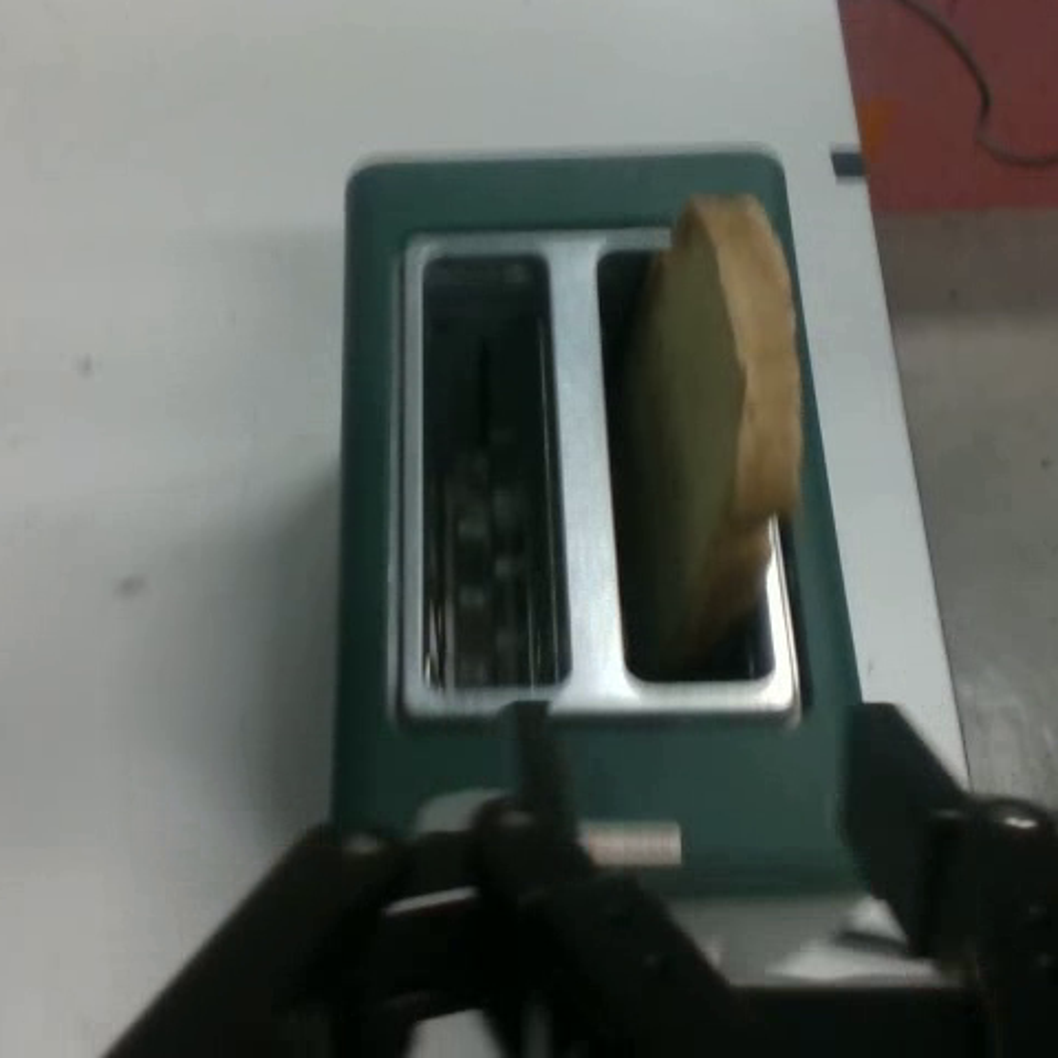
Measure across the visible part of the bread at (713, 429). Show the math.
Physical size ≈ 11.7 cm
Edge pixels: (697, 662), (731, 196)
Size in the image = √((731 - 697)² + (662 - 196)²) = 467 px
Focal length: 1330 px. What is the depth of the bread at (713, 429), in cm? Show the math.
Distance from the camera = focal length · physical size / size in the image = 1330 · 11.7 / 467 = 33.3 cm
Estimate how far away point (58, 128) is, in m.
0.61
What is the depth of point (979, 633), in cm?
111.1
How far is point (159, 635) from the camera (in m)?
0.51
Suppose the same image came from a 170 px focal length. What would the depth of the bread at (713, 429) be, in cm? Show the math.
Distance from the camera = focal length · physical size / size in the image = 170 · 11.7 / 467 = 4.3 cm
